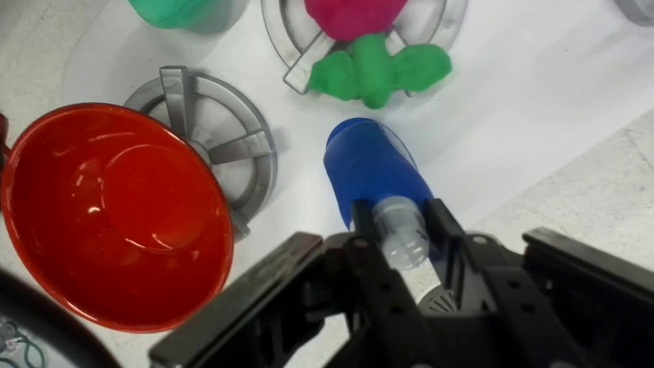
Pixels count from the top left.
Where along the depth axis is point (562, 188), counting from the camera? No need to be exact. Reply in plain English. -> Roughly 662 millimeters from the viewpoint.
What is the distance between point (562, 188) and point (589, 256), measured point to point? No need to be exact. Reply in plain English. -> About 638 millimeters apart.
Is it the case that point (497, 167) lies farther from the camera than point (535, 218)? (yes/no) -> no
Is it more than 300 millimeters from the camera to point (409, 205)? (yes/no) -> no
